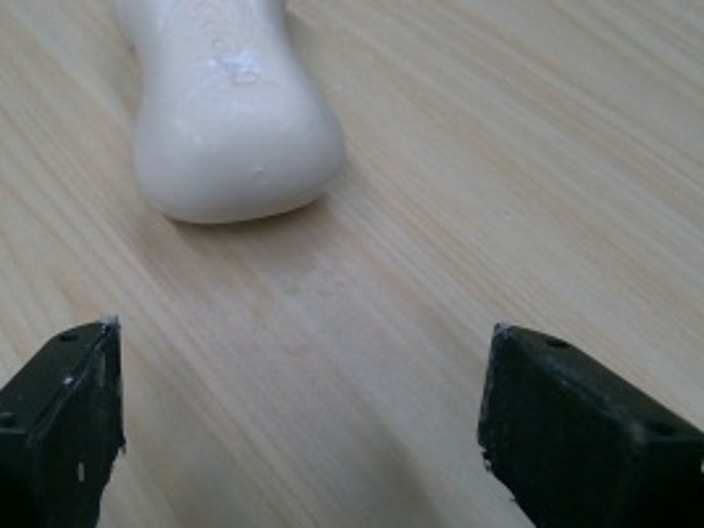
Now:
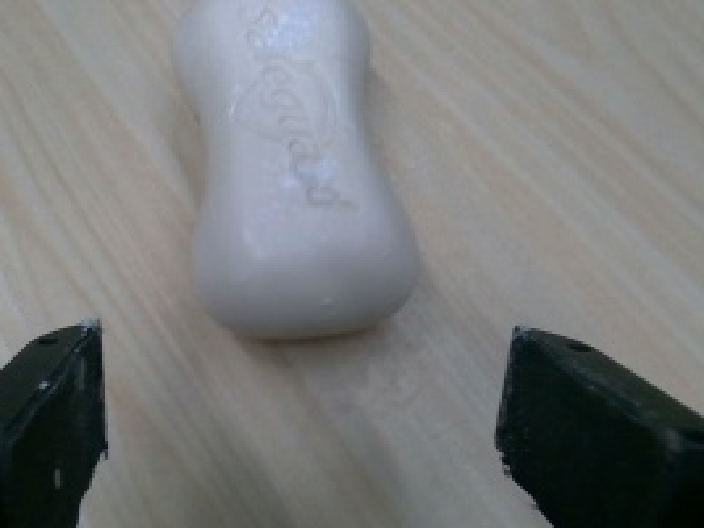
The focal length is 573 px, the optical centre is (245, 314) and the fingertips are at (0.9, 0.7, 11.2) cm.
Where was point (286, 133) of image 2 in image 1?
[209, 34]
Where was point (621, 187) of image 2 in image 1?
[531, 92]
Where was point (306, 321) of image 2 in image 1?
[241, 195]
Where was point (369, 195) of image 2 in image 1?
[288, 75]
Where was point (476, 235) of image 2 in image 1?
[403, 137]
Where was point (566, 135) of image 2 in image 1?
[476, 54]
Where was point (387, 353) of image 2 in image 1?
[328, 240]
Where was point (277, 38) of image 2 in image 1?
out of view
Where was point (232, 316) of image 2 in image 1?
[172, 197]
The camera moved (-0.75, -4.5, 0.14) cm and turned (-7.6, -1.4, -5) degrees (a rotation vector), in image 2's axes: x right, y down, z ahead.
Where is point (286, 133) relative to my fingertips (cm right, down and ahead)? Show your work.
Match in image 1: (209, 34)
Lens distortion: small
With the camera's turn undone = (209, 34) rotated by (7.6, 1.4, 5) degrees = (251, -69)
Disparity in y = -69 − 133 = -202 px
Pixels from centre = -69 − 314 = -383 px
Depth = (focal length × move down − pixels from centre × move ahead) / disparity = (573 × (-4.5) − (-383) × 0.14) / (-202) = (-2578.5 − (-53.62)) / (-202) = -2524.88 / (-202) = 12.5 cm
Right of the camera = (x − centre x) × depth / focal length = (286 − 245) × 12.5 / 573 = 0.9 cm
Down from the camera = (y − centre y) × depth / focal length = (133 − 314) × 12.5 / 573 = -3.9 cm
From the fingertips = (right, down, depth) − fingertips = (0.9, -3.9, 12.5) − (0.9, 0.7, 11.2) = (0.0, -4.6, 1.3) cm
Between the fingers? no
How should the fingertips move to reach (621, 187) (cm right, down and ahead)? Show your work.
Match in image 1: (531, 92)
Lens distortion: small
With the camera's turn undone = (531, 92) rotated by (7.6, 1.4, 5) degrees = (590, 25)
Disparity in y = 25 − 187 = -162 px
Pixels from centre = 25 − 314 = -289 px
Depth = (focal length × move down − pixels from centre × move ahead) / disparity = (573 × (-4.5) − (-289) × 0.14) / (-162) = (-2578.5 − (-40.46)) / (-162) = -2538.04 / (-162) = 15.7 cm
Right of the camera = (x − centre x) × depth / focal length = (621 − 245) × 15.7 / 573 = 10.3 cm
Down from the camera = (y − centre y) × depth / focal length = (187 − 314) × 15.7 / 573 = -3.5 cm
From the fingertips = (right, down, depth) − fingertips = (10.3, -3.5, 15.7) − (0.9, 0.7, 11.2) = (9.4, -4.2, 4.5) cm
Between the fingers? no
